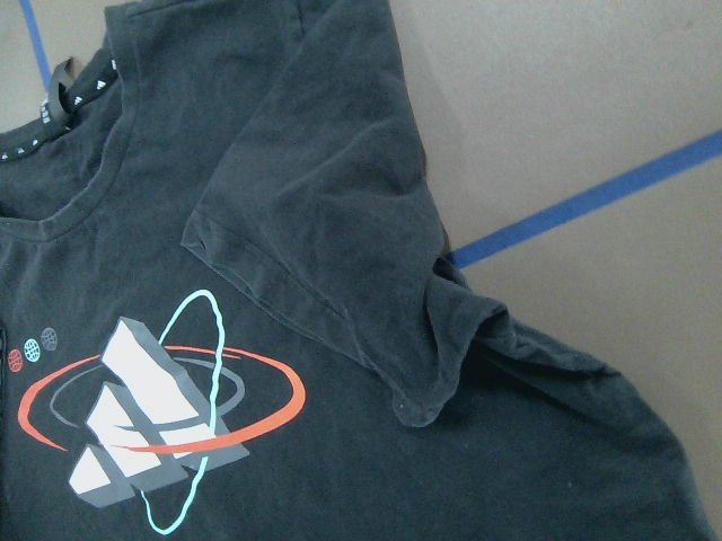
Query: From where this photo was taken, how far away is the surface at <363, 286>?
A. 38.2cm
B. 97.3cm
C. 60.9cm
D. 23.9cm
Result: D.
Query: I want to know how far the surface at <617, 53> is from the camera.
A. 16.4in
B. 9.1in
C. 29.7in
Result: B.
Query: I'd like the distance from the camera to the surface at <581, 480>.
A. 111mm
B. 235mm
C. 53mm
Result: B.
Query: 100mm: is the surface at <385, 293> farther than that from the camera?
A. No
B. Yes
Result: B.
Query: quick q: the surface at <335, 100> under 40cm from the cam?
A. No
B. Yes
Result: B.
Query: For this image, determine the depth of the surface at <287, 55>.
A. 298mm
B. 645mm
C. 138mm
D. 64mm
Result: A.
